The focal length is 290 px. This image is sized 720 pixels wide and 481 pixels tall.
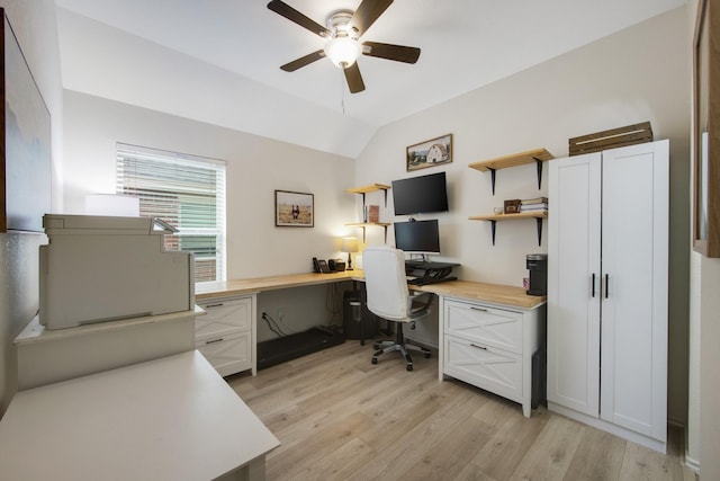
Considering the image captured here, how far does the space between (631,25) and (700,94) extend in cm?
177

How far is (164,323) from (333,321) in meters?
2.87

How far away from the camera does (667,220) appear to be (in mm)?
1671

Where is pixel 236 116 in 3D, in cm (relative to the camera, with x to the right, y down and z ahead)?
(-131, -132, 304)

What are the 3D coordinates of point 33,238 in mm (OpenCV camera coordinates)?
(-1526, -11, 1337)

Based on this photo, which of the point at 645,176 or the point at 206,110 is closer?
the point at 645,176

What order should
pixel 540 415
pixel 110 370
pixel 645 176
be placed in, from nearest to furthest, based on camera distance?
pixel 110 370 < pixel 645 176 < pixel 540 415

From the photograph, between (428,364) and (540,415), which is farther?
(428,364)

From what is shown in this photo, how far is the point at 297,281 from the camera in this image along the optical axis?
305 cm

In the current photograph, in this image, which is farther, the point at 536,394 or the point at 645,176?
the point at 536,394

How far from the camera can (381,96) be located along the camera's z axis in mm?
3119

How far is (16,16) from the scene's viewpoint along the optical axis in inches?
39.5

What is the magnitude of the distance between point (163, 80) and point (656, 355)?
413cm

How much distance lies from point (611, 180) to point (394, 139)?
242 cm

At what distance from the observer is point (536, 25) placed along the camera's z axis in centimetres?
206

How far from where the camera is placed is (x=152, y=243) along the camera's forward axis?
4.14 feet

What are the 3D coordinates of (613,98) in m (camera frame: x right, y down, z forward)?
(1.89, -1.06, 2.14)

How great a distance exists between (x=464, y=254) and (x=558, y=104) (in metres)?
1.55

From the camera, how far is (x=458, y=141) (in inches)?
122

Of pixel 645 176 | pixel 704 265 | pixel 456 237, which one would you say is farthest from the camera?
pixel 456 237

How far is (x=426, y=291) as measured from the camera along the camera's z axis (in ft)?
8.58

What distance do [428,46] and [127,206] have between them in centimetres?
260

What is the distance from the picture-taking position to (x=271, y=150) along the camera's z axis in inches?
135
